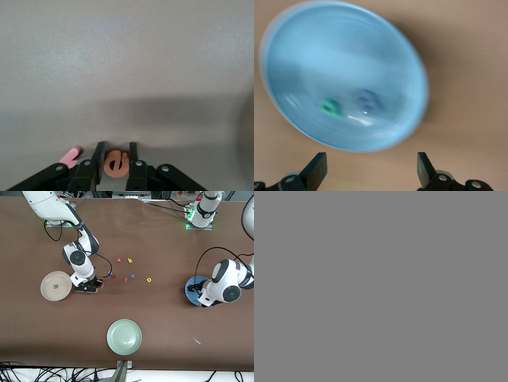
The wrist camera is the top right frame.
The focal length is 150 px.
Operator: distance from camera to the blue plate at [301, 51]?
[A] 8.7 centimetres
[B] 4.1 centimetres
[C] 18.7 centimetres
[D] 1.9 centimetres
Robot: [C] 18.7 centimetres
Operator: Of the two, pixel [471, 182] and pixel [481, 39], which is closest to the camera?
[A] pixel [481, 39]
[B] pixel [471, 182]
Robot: [B] pixel [471, 182]
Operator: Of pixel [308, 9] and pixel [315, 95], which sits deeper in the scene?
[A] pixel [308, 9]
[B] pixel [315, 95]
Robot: [B] pixel [315, 95]
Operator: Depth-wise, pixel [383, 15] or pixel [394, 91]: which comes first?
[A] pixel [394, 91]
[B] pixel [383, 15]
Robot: [B] pixel [383, 15]
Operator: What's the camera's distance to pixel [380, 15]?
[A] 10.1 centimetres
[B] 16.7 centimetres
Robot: [B] 16.7 centimetres
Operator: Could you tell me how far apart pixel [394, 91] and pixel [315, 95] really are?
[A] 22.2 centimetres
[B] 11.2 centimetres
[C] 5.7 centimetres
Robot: [B] 11.2 centimetres
